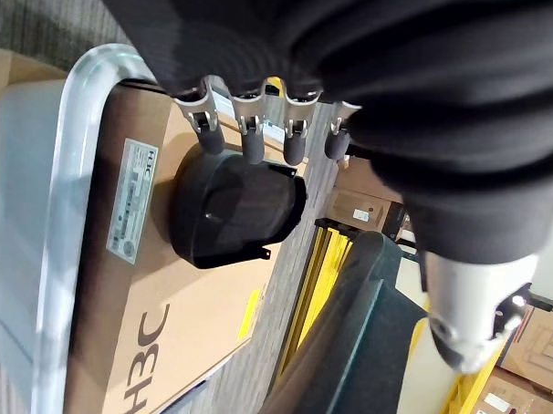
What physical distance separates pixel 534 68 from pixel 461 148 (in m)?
0.029

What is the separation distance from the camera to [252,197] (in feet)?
1.228

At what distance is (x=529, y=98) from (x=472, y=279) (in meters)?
0.088

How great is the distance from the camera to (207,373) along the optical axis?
18.69 inches

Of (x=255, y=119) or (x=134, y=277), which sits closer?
(x=255, y=119)

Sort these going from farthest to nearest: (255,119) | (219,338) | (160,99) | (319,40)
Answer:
(219,338) → (160,99) → (255,119) → (319,40)

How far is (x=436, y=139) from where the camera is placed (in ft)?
0.226

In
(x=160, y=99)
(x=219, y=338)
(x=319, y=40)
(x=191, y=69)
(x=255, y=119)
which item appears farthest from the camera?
(x=219, y=338)

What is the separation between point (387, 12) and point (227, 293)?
0.441 meters

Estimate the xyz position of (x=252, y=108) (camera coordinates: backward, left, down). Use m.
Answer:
(-0.152, 0.013, -0.051)

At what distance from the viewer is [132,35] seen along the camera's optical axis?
0.289 ft

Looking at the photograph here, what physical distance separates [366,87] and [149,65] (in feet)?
0.251

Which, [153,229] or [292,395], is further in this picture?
[153,229]

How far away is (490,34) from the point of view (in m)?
0.068

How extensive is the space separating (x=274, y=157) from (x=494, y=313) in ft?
1.173

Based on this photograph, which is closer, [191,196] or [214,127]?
[214,127]

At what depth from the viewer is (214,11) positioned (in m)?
0.075

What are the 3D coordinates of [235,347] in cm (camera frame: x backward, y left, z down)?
(-53.6, 7.8, 27.0)

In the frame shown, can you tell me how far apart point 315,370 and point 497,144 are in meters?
0.181

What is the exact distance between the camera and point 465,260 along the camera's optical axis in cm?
12.3

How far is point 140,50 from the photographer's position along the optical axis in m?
0.095

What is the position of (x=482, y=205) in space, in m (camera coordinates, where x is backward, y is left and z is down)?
(-0.097, -0.070, 0.000)

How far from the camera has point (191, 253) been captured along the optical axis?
0.307m
